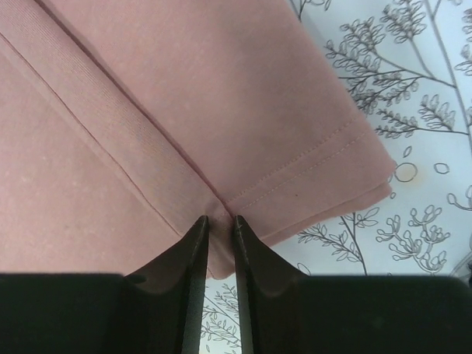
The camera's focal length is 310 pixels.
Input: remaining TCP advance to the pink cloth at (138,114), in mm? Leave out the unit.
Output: 31
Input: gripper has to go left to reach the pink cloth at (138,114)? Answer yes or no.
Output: yes
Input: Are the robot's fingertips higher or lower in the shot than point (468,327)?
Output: higher
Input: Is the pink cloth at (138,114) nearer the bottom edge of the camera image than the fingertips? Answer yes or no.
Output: no
